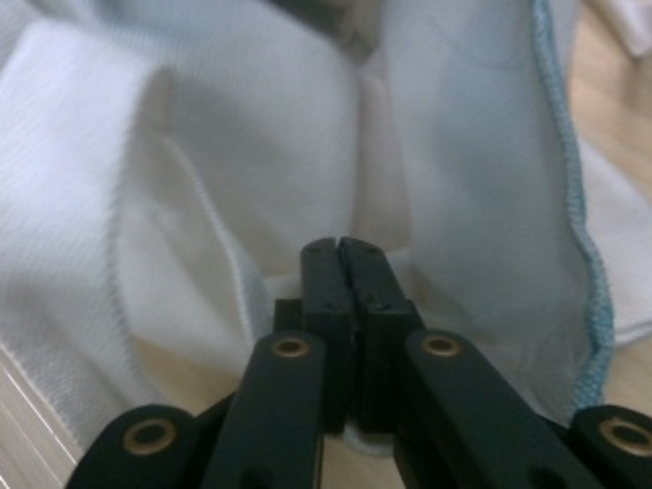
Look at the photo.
| point 261,390 depth (from camera) | 60 mm. |
| Distance (point 410,459, point 650,357) | 111 mm. |
| which nearer point 650,357 vs point 373,390 | Point 373,390. |
